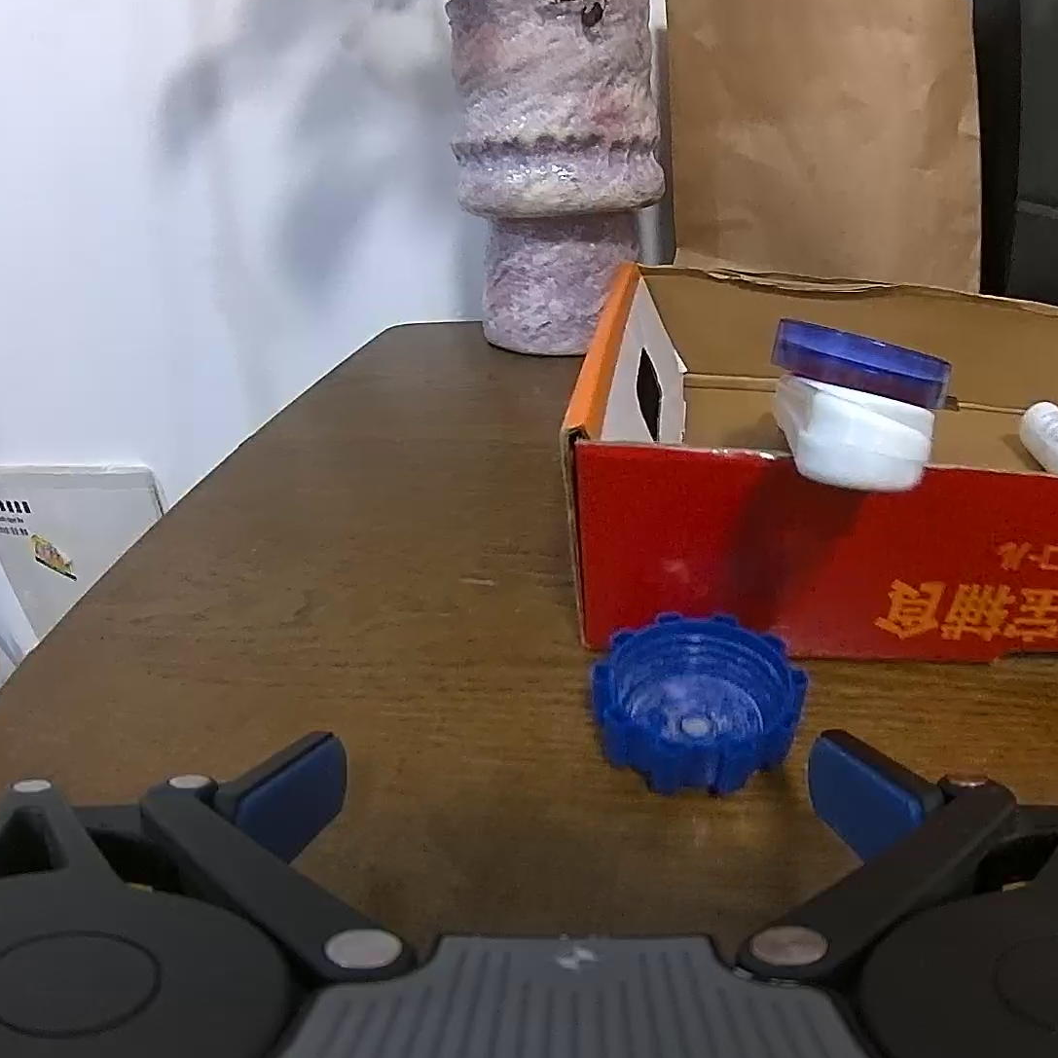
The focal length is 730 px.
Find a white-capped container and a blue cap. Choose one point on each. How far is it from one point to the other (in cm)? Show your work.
White-capped container: at (851, 437), depth ≈ 12.3 cm
Blue cap: at (693, 701), depth ≈ 17.8 cm
Gap across the image ≈ 6.1 cm
Depth gap = 17.8 - 12.3 = 5.5 cm
Total distance = sqrt(gap across the image^2 + depth gap^2) = sqrt(6.1^2 + 5.5^2) = 8.2 cm
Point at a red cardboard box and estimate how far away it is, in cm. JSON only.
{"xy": [693, 512], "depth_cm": 18.1}
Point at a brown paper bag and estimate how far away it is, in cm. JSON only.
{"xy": [823, 99], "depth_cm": 36.5}
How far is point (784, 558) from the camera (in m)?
0.186
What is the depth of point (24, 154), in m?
0.507
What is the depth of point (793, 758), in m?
0.179
